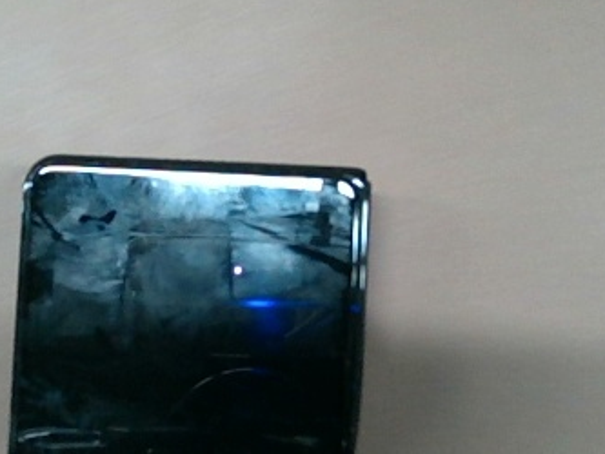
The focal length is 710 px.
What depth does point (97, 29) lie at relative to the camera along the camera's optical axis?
0.158 meters

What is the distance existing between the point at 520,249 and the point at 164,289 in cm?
8.2

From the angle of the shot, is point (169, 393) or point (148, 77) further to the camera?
point (148, 77)

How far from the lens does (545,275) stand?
0.166 metres

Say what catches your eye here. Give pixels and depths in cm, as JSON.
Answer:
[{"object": "long black phone", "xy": [184, 402], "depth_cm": 13.7}]

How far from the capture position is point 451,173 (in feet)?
0.539

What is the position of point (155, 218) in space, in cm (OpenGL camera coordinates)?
(-3.0, 0.2, -13.9)

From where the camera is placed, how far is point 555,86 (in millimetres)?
167

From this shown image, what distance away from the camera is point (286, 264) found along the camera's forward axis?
139mm

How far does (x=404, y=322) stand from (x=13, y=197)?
93 mm

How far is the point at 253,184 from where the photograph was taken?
14.0 cm

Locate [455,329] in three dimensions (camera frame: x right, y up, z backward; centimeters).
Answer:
(3.4, -2.3, -16.3)

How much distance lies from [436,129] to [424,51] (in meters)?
0.018

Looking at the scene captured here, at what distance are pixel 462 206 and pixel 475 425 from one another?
50mm

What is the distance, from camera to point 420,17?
165mm

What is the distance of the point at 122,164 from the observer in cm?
14.0

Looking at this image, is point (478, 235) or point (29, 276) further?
point (478, 235)
